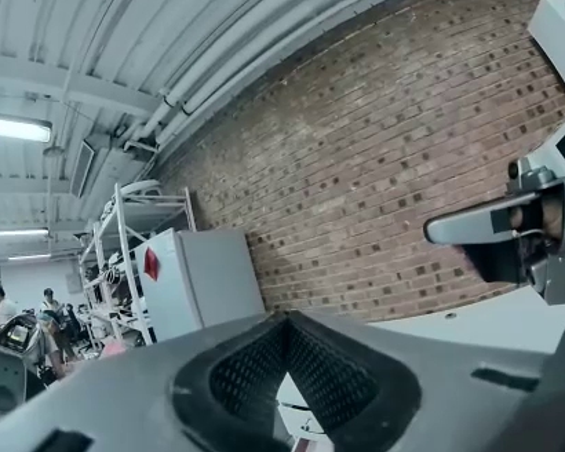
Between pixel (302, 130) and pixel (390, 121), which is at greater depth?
Pixel (302, 130), it's more distant.
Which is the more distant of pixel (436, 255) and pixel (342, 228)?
That would be pixel (342, 228).
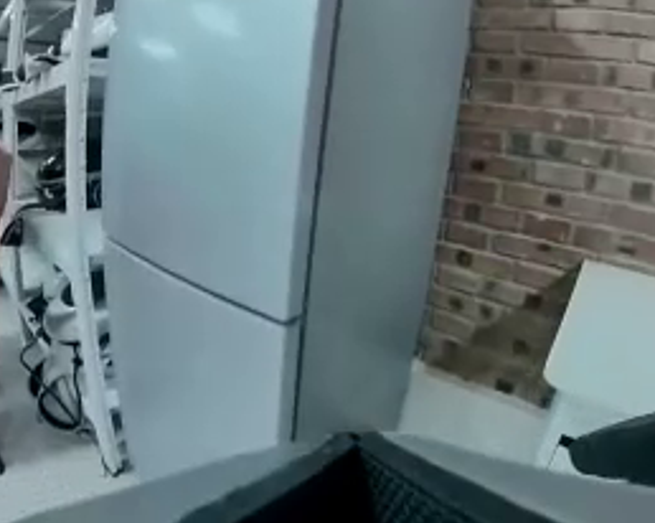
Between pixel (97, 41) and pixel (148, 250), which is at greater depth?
Pixel (97, 41), it's more distant.
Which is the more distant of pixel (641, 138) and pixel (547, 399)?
That would be pixel (547, 399).
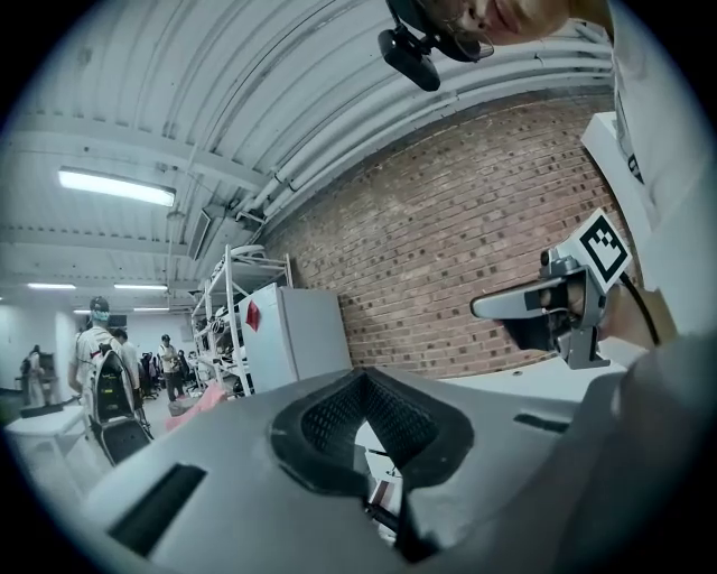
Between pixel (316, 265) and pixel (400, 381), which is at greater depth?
Pixel (316, 265), it's more distant.
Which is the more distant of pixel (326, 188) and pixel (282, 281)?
That would be pixel (282, 281).
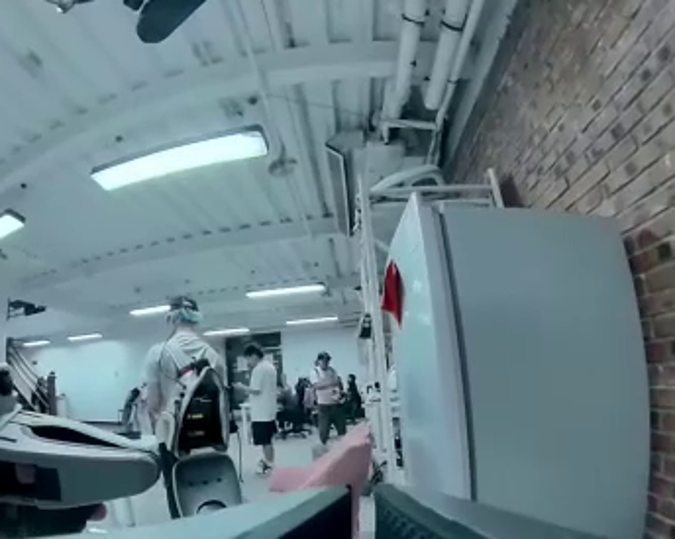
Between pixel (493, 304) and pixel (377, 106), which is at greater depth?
Pixel (377, 106), it's more distant.
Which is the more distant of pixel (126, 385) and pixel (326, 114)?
That would be pixel (126, 385).
